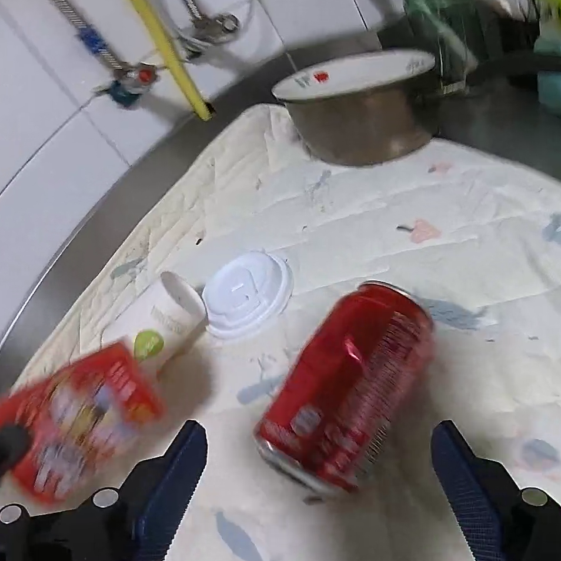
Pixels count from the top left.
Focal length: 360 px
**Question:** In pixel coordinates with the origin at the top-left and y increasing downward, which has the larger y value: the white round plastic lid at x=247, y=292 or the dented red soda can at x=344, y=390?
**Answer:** the dented red soda can

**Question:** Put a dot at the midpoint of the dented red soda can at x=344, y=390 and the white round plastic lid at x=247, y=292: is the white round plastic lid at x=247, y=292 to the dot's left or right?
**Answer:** left

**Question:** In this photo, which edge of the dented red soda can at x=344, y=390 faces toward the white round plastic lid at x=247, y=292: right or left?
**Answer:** left

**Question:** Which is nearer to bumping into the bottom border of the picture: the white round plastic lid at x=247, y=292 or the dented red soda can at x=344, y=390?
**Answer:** the dented red soda can

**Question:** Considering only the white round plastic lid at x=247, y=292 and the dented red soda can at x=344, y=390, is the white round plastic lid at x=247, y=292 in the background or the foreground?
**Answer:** the background

